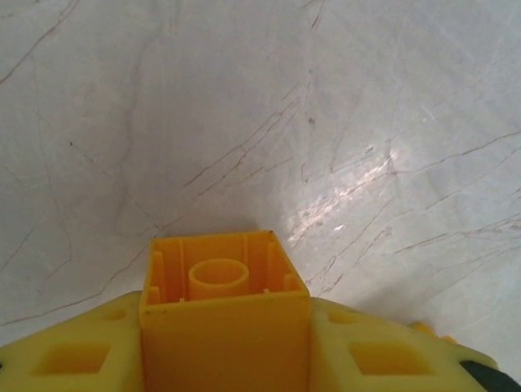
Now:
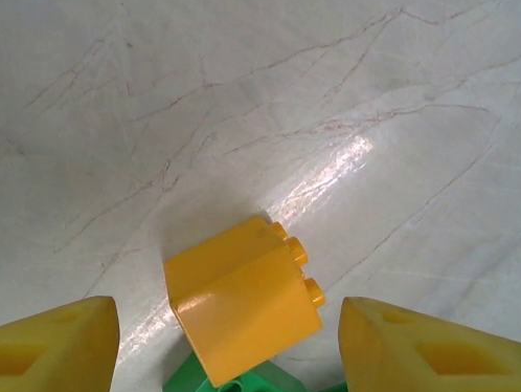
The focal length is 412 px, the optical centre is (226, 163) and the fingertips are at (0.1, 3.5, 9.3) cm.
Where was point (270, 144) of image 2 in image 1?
[448, 242]
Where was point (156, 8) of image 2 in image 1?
[348, 78]
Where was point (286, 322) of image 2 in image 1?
out of view
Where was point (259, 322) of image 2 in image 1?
out of view
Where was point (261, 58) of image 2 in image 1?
[456, 143]
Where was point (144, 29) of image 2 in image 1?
[331, 103]
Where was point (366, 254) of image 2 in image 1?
out of view
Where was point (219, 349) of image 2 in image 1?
out of view
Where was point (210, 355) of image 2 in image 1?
out of view
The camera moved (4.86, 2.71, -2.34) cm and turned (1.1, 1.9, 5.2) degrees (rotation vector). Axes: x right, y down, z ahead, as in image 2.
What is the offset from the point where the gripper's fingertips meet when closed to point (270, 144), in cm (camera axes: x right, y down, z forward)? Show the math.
In image 1: (448, 242)
Lens distortion: small
Without the rotation = (448, 242) rotated by (-1.1, -1.9, -5.2) degrees = (438, 229)
Shift in x = 438 - 270 = 168 px
Pixels from centre = 438 - 226 = 212 px
Depth = (focal length * move right - pixels from centre * move ahead) / shift = (412 * 4.86 - 212 * (-2.34)) / 168 = (2002.32 - (-496.08)) / 168 = 2498.4 / 168 = 14.9 cm
Right of the camera = (x - centre x) * depth / focal length = (270 - 226) * 14.9 / 412 = 1.6 cm
Down from the camera = (y - centre y) * depth / focal length = (144 - 163) * 14.9 / 412 = -0.7 cm
From the fingertips = (right, down, depth) - fingertips = (1.6, -0.7, 14.9) - (0.1, 3.5, 9.3) = (1.5, -4.2, 5.6) cm
Between the fingers? no
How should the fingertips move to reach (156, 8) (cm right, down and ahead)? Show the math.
In image 1: (348, 78)
Lens distortion: small
Without the rotation = (348, 78) rotated by (-1.1, -1.9, -5.2) degrees = (325, 77)
Shift in x = 325 - 156 = 169 px
Pixels from centre = 325 - 226 = 99 px
Depth = (focal length * move right - pixels from centre * move ahead) / shift = (412 * 4.86 - 99 * (-2.34)) / 169 = (2002.32 - (-231.66)) / 169 = 2233.98 / 169 = 13.2 cm
Right of the camera = (x - centre x) * depth / focal length = (156 - 226) * 13.2 / 412 = -2.2 cm
Down from the camera = (y - centre y) * depth / focal length = (8 - 163) * 13.2 / 412 = -5.0 cm
From the fingertips = (right, down, depth) - fingertips = (-2.2, -5.0, 13.2) - (0.1, 3.5, 9.3) = (-2.3, -8.5, 3.9) cm
Between the fingers? no
